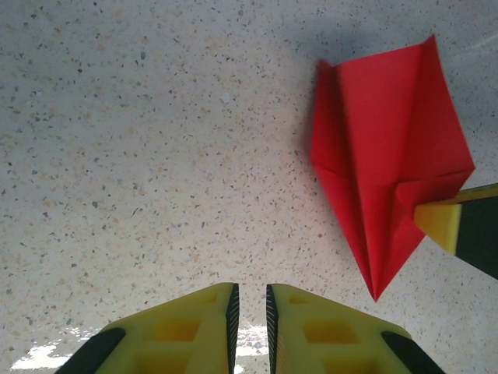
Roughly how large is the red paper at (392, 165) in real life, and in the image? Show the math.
Real size ~ 14.9 cm
Endpoints: (360, 58), (417, 244)
Size in the image = sqrt((417 - 360)**2 + (244 - 58)**2) = 195 px
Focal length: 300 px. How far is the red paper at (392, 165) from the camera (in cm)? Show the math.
Distance from the camera = focal length * real size / size in the image = 300 * 14.9 / 195 = 22.9 cm
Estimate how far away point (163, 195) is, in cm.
21.2
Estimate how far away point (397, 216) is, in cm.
23.6
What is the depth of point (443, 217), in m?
0.199
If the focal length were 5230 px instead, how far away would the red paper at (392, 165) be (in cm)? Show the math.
Distance from the camera = focal length * real size / size in the image = 5230 * 14.9 / 195 = 399.6 cm
